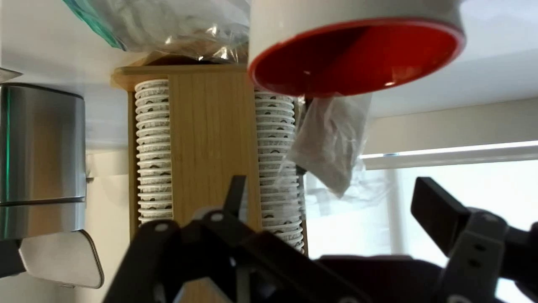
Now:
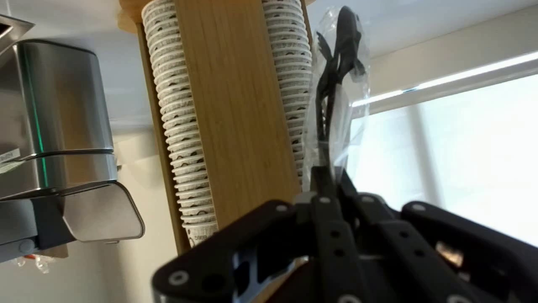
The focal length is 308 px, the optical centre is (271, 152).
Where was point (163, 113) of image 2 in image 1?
[140, 189]
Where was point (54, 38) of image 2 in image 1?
[42, 83]
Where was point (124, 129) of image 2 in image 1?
[102, 146]
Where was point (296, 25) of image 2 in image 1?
[286, 123]
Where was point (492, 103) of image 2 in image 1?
[463, 181]
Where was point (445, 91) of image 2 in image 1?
[422, 162]
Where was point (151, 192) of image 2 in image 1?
[119, 209]
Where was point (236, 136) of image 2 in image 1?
hidden
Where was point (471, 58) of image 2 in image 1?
[449, 137]
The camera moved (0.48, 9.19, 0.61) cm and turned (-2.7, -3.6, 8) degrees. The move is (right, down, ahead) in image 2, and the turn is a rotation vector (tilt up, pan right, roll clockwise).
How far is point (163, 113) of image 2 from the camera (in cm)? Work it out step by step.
Match in image 1: (140, 189)
Lens distortion: small
Corrected for the turn = (140, 189) rotated by (2.7, 3.6, -8) degrees = (168, 190)
Parallax in y = 190 - 113 = 77 px
Pixels from centre = 190 - 152 = 38 px
Depth = (focal length * move down - pixels from centre * move ahead) / parallax = (308 * 9.19 - 38 * 0.61) / 77 = (2830.52 - 23.18) / 77 = 2807.34 / 77 = 36.5 cm
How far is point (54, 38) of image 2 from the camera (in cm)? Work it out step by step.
Match in image 1: (42, 83)
Lens distortion: small
Corrected for the turn = (42, 83) rotated by (2.7, 3.6, -8) degrees = (61, 101)
Parallax in y = 101 - 38 = 63 px
Pixels from centre = 101 - 152 = -51 px
Depth = (focal length * move down - pixels from centre * move ahead) / parallax = (308 * 9.19 - (-51) * 0.61) / 63 = (2830.52 - (-31.11)) / 63 = 2861.63 / 63 = 45.4 cm
